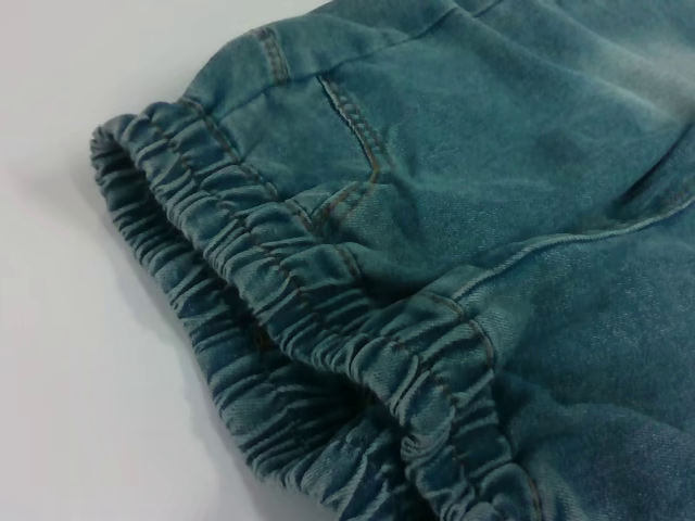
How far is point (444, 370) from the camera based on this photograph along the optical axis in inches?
7.70

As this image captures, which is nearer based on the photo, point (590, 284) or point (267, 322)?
point (267, 322)

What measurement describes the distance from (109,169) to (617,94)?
0.262m

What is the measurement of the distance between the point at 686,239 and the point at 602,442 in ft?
0.411

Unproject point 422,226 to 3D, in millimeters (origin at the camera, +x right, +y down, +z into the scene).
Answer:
(31, -14, 251)

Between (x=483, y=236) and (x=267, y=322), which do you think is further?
(x=483, y=236)

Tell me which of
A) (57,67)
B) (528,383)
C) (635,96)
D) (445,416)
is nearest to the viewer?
(445,416)

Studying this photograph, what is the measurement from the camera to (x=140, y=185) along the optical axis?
9.26 inches

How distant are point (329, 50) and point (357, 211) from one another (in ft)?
0.345

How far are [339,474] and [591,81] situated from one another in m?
0.270

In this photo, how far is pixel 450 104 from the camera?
32.6 cm

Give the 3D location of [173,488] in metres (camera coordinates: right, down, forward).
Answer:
(-0.047, 0.064, 0.190)

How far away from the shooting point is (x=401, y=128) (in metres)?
0.302

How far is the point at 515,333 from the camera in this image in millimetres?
225

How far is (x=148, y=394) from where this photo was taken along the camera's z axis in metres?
0.204

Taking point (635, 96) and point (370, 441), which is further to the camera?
point (635, 96)

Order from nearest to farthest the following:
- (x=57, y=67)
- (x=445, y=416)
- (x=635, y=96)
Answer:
(x=445, y=416), (x=57, y=67), (x=635, y=96)

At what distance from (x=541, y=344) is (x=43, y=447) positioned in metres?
0.163

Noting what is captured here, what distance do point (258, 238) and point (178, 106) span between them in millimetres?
64

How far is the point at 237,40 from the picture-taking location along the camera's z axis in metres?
0.284

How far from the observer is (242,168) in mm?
245

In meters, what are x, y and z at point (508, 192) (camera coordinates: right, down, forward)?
(0.070, -0.029, 0.274)

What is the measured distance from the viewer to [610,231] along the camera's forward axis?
0.277 m
